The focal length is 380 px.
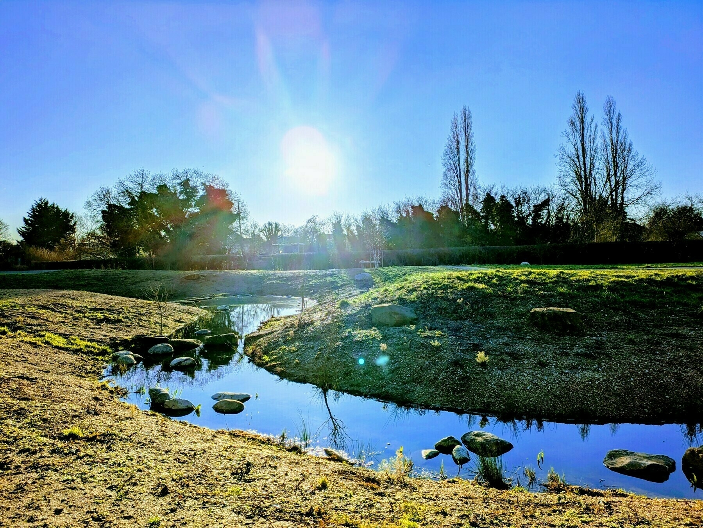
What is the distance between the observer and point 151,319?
13.5m

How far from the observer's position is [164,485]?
3.58m

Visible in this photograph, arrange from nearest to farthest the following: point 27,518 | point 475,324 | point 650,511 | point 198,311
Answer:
1. point 27,518
2. point 650,511
3. point 475,324
4. point 198,311

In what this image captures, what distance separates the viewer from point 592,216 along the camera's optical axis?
92.3ft

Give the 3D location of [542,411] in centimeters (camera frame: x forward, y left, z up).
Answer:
(632, -313, -243)

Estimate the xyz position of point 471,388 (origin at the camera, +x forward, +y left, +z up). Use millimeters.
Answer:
(7039, -2196, -2282)

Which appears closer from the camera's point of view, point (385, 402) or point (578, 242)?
point (385, 402)

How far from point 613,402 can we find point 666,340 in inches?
107

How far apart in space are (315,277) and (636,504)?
20972mm

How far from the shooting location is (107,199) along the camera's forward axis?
39438 mm

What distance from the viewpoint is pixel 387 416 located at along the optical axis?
6488 millimetres

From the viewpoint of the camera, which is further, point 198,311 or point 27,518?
point 198,311

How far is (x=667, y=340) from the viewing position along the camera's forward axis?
26.0 ft

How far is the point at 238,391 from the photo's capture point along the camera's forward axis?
7.73 metres

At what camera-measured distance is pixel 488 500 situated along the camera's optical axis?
3.63m

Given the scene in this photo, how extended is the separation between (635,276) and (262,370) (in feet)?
35.9

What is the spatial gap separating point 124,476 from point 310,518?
6.23 feet

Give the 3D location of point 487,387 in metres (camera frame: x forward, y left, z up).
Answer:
(7.00, -2.48, -2.24)

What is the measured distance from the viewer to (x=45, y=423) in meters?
4.55

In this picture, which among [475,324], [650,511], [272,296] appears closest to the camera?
[650,511]

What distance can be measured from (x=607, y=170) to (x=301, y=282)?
2901 centimetres

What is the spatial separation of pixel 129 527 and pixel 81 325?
10.1m

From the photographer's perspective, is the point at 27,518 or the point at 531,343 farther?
the point at 531,343
